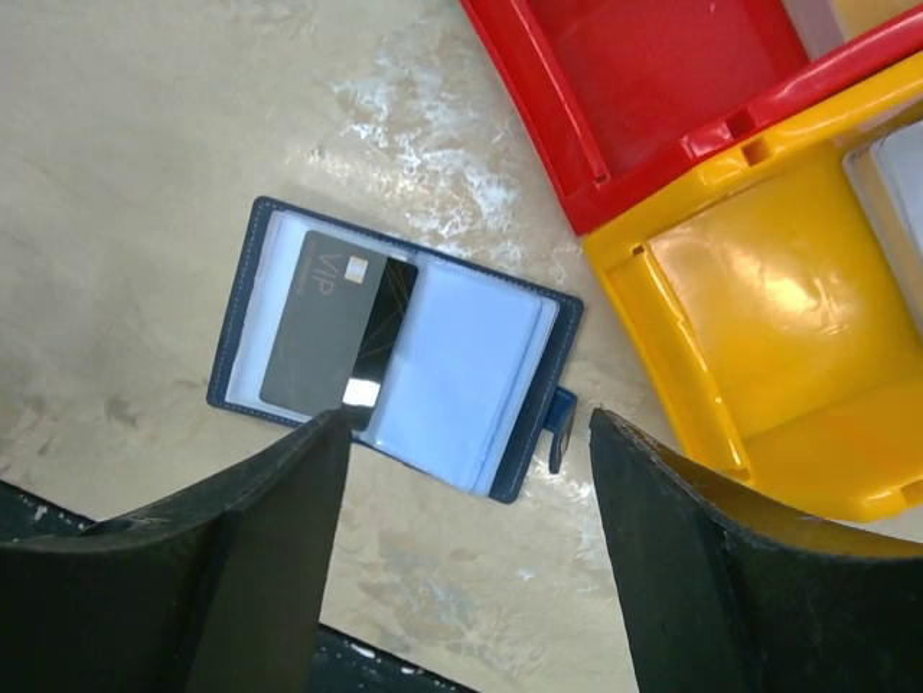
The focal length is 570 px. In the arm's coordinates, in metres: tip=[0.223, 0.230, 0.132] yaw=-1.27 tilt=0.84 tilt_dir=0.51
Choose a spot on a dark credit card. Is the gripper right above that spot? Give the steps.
Dark credit card: at (351, 292)
Spot straight below the gripper: (527, 381)
Error right in the image ≈ -0.081 m
Error up in the image ≈ 0.041 m
Image right, in the arm's axes = (cos(yaw), sin(yaw)) = (cos(-1.27), sin(-1.27)) = (0.296, -0.955)
Image up, in the arm's axes = (-sin(yaw), cos(yaw)) = (0.955, 0.296)
Move = error right · image right + error up · image up = -0.081 · (0.296, -0.955) + 0.041 · (0.955, 0.296) = (0.015, 0.089) m
New position = tip + move = (0.223, 0.230) + (0.015, 0.089) = (0.238, 0.319) m
Distance to move = √(0.015² + 0.089²) = 0.090 m
Lined up (within 0.02 m)? 0.090 ≥ 0.02, so no
